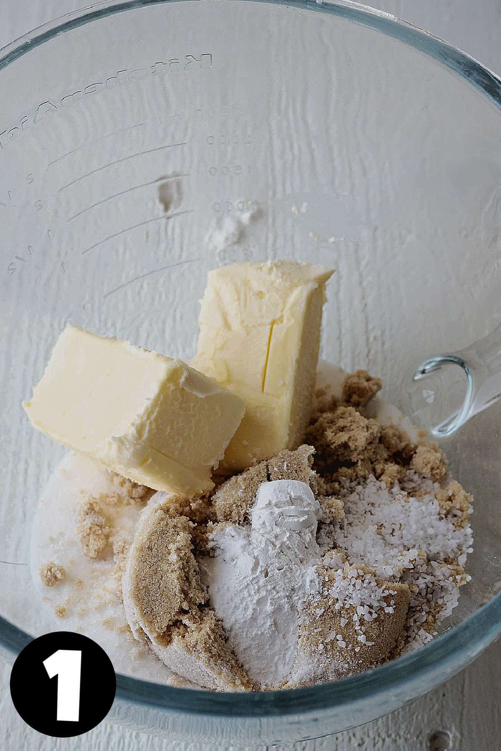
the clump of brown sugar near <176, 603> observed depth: 0.400 m
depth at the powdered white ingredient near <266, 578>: 0.403 m
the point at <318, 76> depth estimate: 0.497 m
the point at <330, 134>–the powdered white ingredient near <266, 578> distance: 0.230 m
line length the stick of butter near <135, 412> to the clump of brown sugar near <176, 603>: 0.077 m
